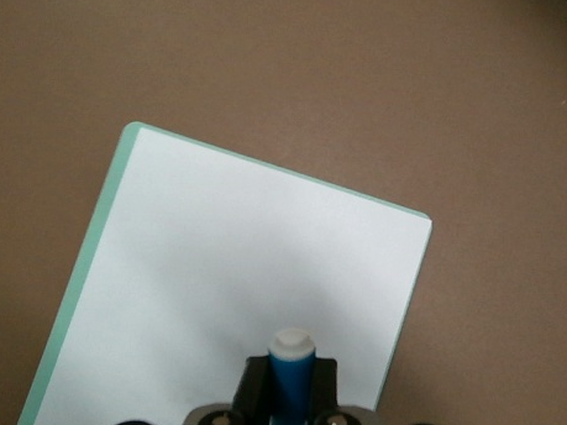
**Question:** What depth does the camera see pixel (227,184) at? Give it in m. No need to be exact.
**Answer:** 0.33 m.

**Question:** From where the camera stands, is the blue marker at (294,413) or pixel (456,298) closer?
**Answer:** The blue marker at (294,413).

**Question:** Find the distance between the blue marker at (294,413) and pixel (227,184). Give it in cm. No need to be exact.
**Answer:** 20 cm.

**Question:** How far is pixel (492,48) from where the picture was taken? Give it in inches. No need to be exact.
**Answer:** 13 in.

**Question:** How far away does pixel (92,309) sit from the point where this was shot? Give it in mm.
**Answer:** 332 mm.

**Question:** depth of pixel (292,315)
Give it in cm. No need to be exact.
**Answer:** 32 cm.

